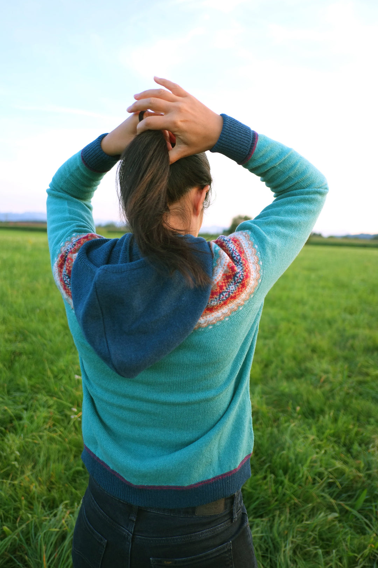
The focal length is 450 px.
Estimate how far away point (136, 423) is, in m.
1.05
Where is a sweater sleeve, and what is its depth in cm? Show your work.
Position in the image: (285, 205)
Opposite edges: (248, 127), (289, 264)
Apparent size = sqrt((289 - 248)**2 + (264 - 127)**2) = 143 px
Real size ~ 33.5 cm
Depth = focal length * real size / apparent size = 450 * 33.5 / 143 = 105.4 cm
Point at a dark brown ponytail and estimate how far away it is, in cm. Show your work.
Position in the image: (157, 198)
Opposite edges: (146, 131), (188, 282)
Apparent size = sqrt((188 - 146)**2 + (282 - 131)**2) = 157 px
Real size ~ 31.9 cm
Depth = focal length * real size / apparent size = 450 * 31.9 / 157 = 91.4 cm
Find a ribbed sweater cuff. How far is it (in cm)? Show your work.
Position in the image: (236, 140)
Opposite edges: (221, 114), (247, 161)
Apparent size = sqrt((247 - 221)**2 + (161 - 114)**2) = 54 px
Real size ~ 12.3 cm
Depth = focal length * real size / apparent size = 450 * 12.3 / 54 = 102.5 cm
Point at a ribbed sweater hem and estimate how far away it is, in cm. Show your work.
Position in the image: (166, 491)
Opposite edges: (88, 472), (238, 489)
Apparent size = sqrt((238 - 88)**2 + (489 - 472)**2) = 151 px
Real size ~ 35.9 cm
Depth = focal length * real size / apparent size = 450 * 35.9 / 151 = 107.0 cm
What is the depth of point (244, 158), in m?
1.07
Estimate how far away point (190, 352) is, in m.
0.97
